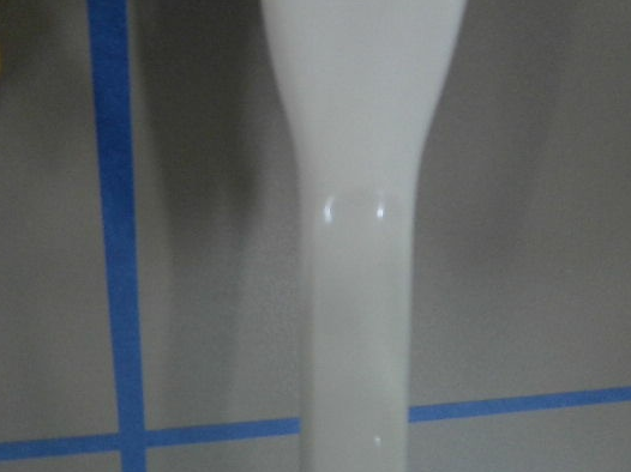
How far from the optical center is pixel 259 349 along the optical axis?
213 mm

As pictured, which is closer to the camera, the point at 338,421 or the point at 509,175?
the point at 338,421

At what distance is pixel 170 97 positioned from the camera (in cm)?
15.9

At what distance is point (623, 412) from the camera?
28.7 centimetres

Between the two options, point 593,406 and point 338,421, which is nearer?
point 338,421

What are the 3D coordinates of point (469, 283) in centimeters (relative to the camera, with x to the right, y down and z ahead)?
(6.1, 1.9, 22.0)

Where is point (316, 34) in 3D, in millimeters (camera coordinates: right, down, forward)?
(0, -32, 86)

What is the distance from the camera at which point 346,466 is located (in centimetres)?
10.1

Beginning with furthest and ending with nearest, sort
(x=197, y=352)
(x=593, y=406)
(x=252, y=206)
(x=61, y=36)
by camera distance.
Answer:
(x=593, y=406)
(x=197, y=352)
(x=252, y=206)
(x=61, y=36)

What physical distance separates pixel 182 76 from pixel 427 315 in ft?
0.432

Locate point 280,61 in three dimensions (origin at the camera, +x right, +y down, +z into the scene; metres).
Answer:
(-0.006, -0.029, 0.091)

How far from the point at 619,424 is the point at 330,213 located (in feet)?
0.889

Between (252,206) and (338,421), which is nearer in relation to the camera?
(338,421)

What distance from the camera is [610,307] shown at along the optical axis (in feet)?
0.806

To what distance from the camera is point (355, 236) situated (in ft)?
0.308

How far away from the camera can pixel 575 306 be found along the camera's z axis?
0.240 meters

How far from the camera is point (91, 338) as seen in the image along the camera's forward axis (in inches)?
7.61

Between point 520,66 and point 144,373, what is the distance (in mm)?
170

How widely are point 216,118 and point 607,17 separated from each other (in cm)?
12.8

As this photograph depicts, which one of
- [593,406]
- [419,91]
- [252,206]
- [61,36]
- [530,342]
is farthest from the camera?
[593,406]

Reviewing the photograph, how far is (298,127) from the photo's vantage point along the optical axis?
94 millimetres

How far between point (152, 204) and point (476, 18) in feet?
0.376

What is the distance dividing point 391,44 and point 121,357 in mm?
159
